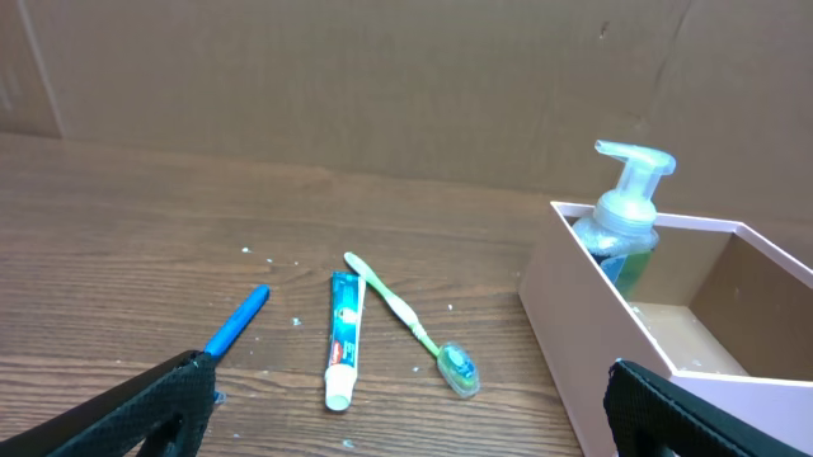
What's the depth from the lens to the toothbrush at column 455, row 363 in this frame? Its depth is about 29.8 centimeters.
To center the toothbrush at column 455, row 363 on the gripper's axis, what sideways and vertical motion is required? You'd move 3.4 centimeters right and 14.6 centimeters down.
